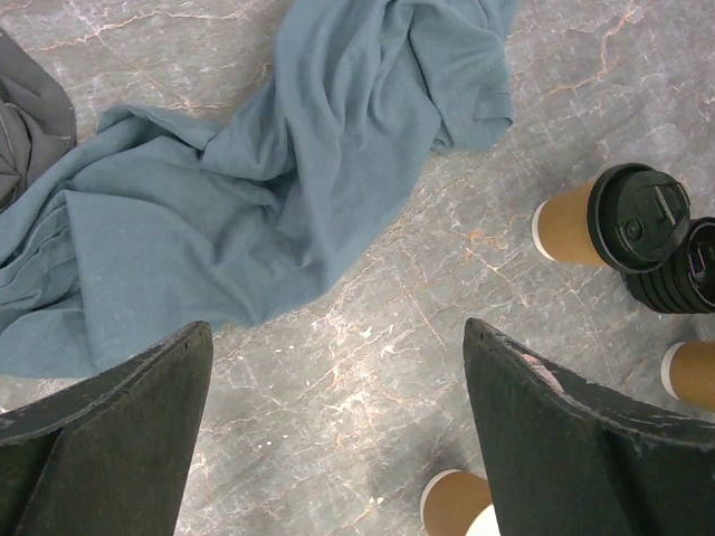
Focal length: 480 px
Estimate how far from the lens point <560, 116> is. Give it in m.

0.483 meters

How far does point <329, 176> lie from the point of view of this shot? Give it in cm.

34.0 centimeters

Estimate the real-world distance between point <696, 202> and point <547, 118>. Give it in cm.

21.2 centimeters

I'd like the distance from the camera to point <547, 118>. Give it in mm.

478 millimeters

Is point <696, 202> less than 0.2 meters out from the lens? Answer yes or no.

No

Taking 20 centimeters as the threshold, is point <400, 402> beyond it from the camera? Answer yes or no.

Yes

